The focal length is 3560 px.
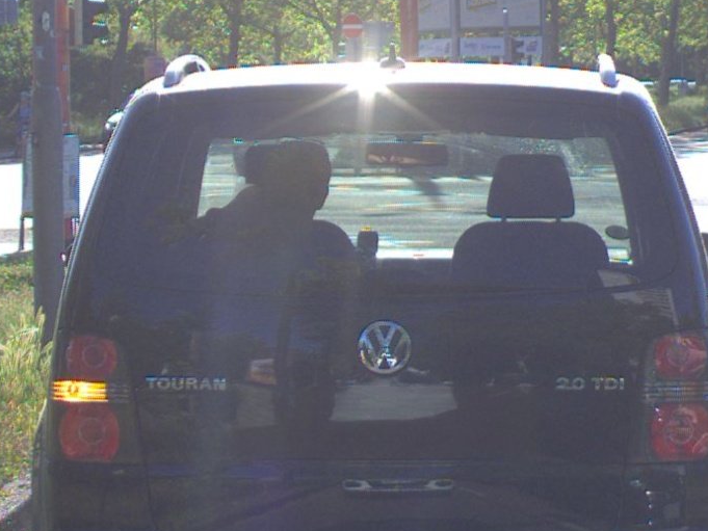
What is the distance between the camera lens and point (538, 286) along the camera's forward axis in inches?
317

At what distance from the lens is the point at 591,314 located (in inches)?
318

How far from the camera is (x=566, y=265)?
8.13 metres

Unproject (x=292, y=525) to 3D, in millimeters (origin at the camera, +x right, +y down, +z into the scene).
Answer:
(-139, 583, 8065)

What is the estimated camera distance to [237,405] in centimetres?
808

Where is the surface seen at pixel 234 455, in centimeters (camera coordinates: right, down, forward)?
(-27, 42, 804)

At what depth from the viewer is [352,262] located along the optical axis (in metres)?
9.83

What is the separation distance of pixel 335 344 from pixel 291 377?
124 millimetres

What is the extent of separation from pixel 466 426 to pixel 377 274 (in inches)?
74.7

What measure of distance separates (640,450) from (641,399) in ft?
0.37

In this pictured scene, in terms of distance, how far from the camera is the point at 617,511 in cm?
802

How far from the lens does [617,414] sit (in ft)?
26.4

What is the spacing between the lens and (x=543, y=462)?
8.01 metres

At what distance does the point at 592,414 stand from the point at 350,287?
1869mm

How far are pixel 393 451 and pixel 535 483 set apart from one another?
331mm

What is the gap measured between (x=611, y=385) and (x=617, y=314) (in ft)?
0.52

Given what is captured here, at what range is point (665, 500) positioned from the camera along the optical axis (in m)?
8.03

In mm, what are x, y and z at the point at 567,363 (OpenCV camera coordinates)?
(478, 218, 8008)
